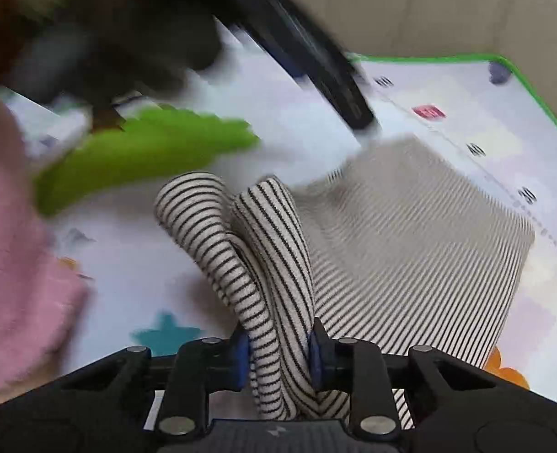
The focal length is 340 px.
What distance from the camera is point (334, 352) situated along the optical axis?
0.331ft

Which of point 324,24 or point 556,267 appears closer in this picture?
point 556,267

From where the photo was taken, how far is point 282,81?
478 mm

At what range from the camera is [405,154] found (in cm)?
29.0

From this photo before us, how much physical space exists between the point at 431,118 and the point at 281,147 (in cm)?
25.9

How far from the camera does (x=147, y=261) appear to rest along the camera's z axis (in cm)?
24.5

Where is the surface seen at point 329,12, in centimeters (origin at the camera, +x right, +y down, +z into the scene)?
(11.6, -48.6, 65.4)

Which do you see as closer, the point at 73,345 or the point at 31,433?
the point at 31,433

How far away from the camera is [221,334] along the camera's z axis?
0.210 m

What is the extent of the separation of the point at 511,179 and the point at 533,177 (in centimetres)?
6.4

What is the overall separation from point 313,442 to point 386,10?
74.7 cm

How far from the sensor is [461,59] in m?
0.516

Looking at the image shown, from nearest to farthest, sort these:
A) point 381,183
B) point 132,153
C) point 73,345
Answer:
point 73,345, point 381,183, point 132,153

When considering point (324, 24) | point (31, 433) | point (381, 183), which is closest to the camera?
point (31, 433)

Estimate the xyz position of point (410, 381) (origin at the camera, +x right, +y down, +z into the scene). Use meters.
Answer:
(0.036, 0.042, 0.082)

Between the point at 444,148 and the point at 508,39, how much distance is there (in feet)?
1.046

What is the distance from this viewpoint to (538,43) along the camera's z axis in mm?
409

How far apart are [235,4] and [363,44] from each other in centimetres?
64.0

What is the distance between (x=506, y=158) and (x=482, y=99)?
156 mm

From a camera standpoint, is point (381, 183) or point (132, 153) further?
point (132, 153)

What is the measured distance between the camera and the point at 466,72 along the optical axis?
51.4 cm

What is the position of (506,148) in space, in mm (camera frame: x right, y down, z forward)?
(355, -126, 434)

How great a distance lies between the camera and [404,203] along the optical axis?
252mm
